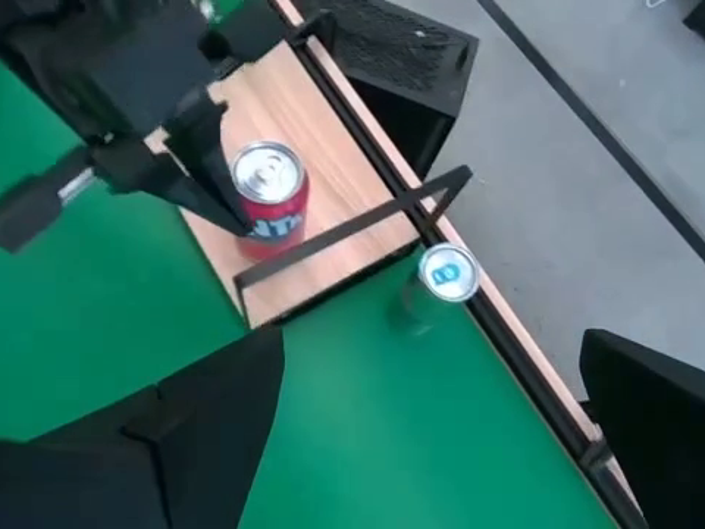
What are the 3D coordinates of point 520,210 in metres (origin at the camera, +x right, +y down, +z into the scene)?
(0.571, -0.181, 1.576)

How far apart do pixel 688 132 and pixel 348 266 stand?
78.75 inches

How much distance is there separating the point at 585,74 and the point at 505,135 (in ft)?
1.75

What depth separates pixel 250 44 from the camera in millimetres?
267

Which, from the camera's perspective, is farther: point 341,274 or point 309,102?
point 309,102

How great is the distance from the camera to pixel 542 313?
144.4 centimetres

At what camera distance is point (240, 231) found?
1.001 feet

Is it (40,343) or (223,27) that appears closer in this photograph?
(223,27)

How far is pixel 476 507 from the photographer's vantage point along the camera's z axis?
45.1cm

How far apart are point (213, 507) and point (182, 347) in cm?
42.2

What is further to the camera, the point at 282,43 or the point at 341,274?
the point at 282,43

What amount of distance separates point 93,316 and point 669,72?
2360mm

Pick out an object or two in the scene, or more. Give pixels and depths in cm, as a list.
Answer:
- red can (268, 190): 35.7 cm

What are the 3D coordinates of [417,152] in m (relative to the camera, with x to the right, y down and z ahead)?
(0.155, -0.262, 1.108)

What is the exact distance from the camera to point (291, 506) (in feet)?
1.42

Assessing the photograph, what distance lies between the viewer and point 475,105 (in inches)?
67.72

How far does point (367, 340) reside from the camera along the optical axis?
0.50 m

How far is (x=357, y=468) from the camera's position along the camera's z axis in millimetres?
452
